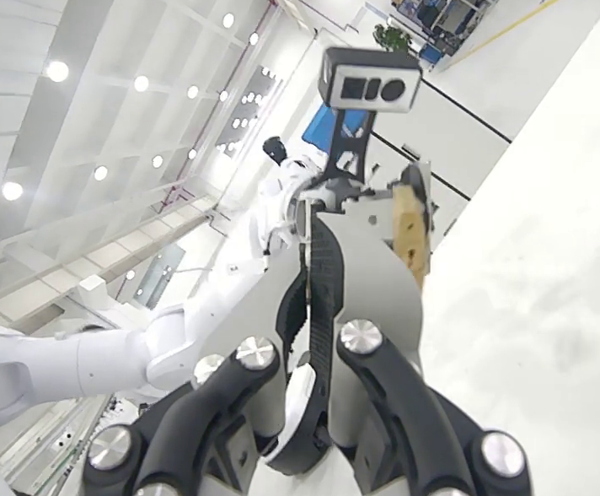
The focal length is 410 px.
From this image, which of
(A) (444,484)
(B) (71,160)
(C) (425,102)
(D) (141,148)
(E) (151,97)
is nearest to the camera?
(A) (444,484)

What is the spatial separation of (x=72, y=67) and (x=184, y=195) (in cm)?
292.1

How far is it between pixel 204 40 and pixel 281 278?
604.7 cm

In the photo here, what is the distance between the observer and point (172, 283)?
639.1cm

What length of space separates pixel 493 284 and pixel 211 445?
1.405 ft

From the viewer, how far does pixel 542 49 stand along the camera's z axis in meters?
2.945

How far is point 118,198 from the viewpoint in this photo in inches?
223.21

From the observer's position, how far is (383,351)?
0.276 feet

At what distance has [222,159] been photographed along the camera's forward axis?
246.82 inches

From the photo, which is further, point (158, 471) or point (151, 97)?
point (151, 97)

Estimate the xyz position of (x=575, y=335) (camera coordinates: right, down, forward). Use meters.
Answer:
(0.200, 0.063, 0.291)

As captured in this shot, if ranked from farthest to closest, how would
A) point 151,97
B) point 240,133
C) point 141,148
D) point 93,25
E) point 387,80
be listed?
point 240,133
point 141,148
point 151,97
point 93,25
point 387,80

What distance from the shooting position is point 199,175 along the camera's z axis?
6.364 meters

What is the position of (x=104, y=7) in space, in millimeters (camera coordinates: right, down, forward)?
(-1774, -2211, 3516)

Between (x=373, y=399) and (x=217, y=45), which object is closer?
(x=373, y=399)

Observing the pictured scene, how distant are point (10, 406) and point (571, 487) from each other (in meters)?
0.611

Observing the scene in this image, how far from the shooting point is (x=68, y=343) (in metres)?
0.533

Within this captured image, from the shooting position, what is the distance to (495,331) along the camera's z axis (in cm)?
38.4

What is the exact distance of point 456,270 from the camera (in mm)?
541

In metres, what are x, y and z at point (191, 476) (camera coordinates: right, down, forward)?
(-0.017, 0.037, 0.064)

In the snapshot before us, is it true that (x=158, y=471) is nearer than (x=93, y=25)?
Yes

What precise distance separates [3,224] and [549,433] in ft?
16.507

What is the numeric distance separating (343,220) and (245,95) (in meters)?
6.498
